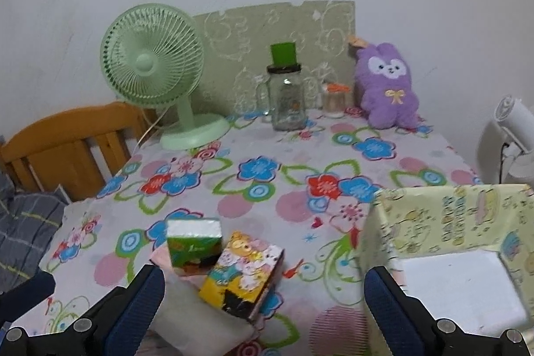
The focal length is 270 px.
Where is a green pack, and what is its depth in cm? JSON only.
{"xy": [193, 245], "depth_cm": 24.4}
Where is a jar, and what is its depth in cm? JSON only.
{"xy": [288, 100], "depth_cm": 53.0}
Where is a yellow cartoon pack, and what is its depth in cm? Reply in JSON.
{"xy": [241, 273], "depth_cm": 22.6}
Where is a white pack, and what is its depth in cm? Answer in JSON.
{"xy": [200, 328], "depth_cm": 19.0}
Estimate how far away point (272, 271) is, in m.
0.23
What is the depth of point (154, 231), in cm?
36.3
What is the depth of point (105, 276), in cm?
30.1
